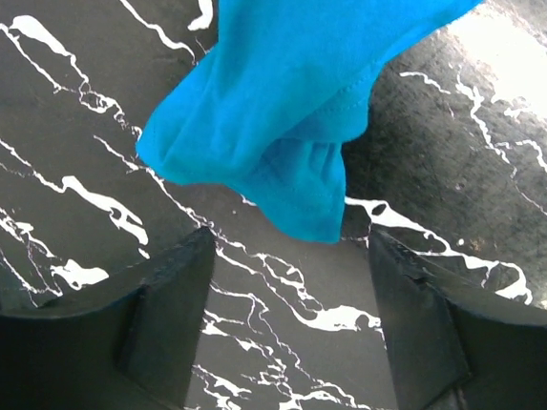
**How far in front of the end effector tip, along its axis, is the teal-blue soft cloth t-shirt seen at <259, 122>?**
About 0.6 cm.

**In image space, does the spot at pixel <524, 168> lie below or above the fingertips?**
Above.

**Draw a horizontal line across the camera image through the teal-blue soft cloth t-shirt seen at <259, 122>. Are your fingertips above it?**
No.

